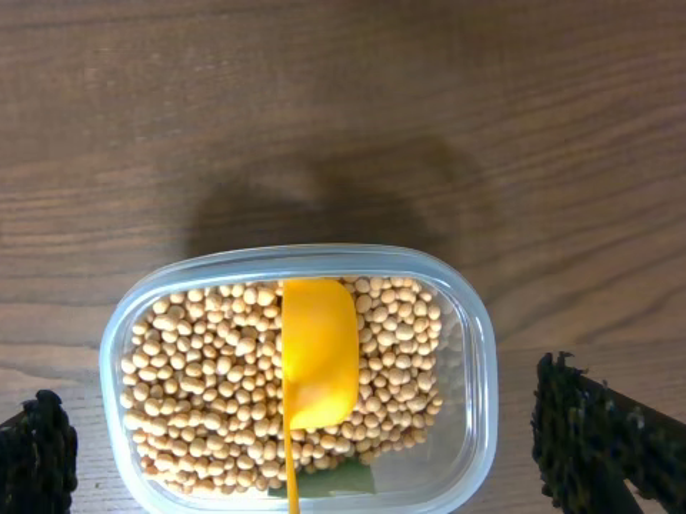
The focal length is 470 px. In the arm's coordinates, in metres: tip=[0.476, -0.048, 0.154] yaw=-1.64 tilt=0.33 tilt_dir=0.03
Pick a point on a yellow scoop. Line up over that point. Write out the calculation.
Yellow scoop: at (319, 350)
Where the gripper would land: (295, 313)
Error right in the picture ≈ 0.010 m
Error up in the picture ≈ -0.015 m
Picture right, in the arm's axes = (cos(yaw), sin(yaw)) = (cos(-1.64), sin(-1.64)) = (-0.069, -0.998)
Picture up, in the arm's axes = (-sin(yaw), cos(yaw)) = (0.998, -0.069)
Move = error right × picture right + error up × picture up = 0.010 × (-0.069, -0.998) + (-0.015) × (0.998, -0.069) = (-0.016, -0.009) m
Target = tip + move = (0.476, -0.048) + (-0.016, -0.009) = (0.460, -0.057) m
Length of the move = √((-0.016)² + (-0.009)²) = 0.018 m
Lined up before moving (within 0.02 m)? 0.018 < 0.02, so yes
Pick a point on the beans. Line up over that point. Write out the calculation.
Beans: at (203, 373)
Where the gripper would land: (295, 313)
Error right in the picture ≈ -0.040 m
Error up in the picture ≈ -0.028 m
Picture right, in the arm's axes = (cos(yaw), sin(yaw)) = (cos(-1.64), sin(-1.64)) = (-0.069, -0.998)
Picture up, in the arm's axes = (-sin(yaw), cos(yaw)) = (0.998, -0.069)
Move = error right × picture right + error up × picture up = -0.040 × (-0.069, -0.998) + (-0.028) × (0.998, -0.069) = (-0.025, 0.042) m
Target = tip + move = (0.476, -0.048) + (-0.025, 0.042) = (0.451, -0.006) m
Length of the move = √((-0.025)² + 0.042²) = 0.049 m
Lined up before moving (within 0.02 m)? 0.049 ≥ 0.02, so no
